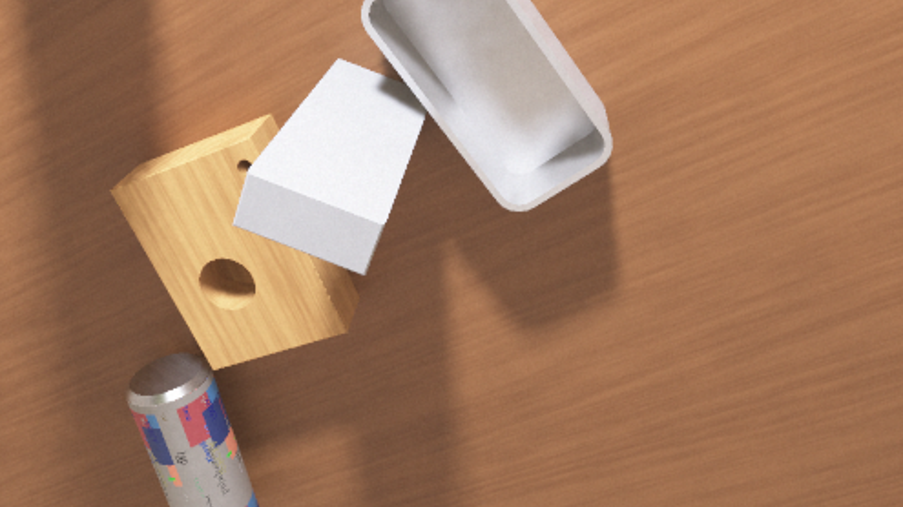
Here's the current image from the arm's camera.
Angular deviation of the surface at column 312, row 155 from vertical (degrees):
0
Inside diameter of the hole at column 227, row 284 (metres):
0.032
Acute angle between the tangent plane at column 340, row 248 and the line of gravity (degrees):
90
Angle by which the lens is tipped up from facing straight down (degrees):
27
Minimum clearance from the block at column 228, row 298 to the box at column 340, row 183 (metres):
0.032
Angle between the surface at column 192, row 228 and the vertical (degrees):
90
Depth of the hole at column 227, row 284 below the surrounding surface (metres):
0.031
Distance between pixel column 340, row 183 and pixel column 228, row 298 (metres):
0.190
